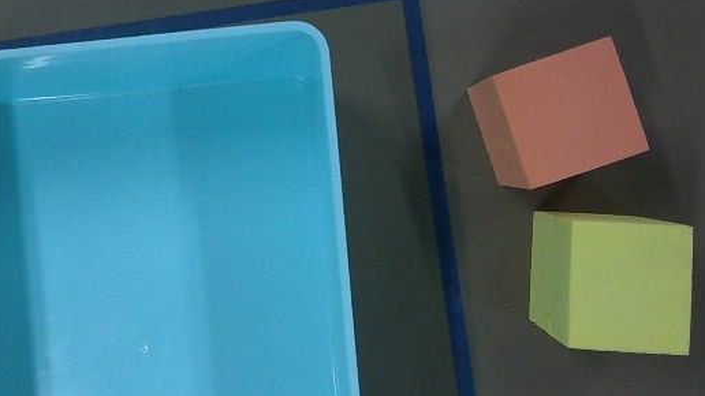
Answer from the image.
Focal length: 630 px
For the orange cube at pixel (x=558, y=114), is its width over 8 inches?
No.
What is the Euclidean distance between the orange cube at pixel (x=558, y=114) and the yellow cube at pixel (x=612, y=281)? Report lengths in inches.
My estimate is 3.5 inches.
Find the depth of the orange cube at pixel (x=558, y=114). Report lengths in inches.
It's about 12.5 inches away.
